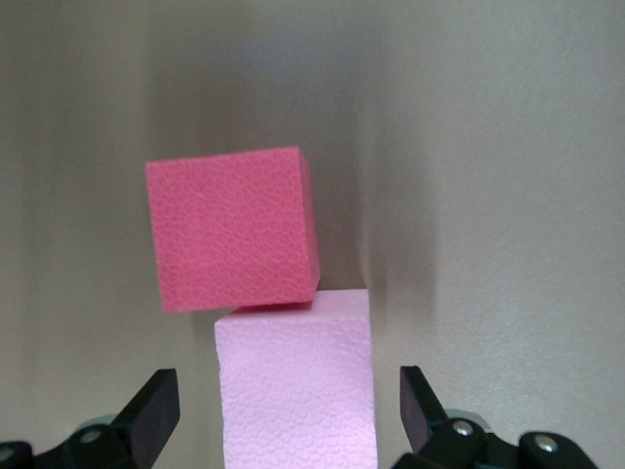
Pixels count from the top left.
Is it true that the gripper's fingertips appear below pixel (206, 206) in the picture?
Yes

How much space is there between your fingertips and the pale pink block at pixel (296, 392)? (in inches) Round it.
1 inch

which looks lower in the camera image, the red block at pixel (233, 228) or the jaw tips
The jaw tips

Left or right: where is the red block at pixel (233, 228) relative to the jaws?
Left

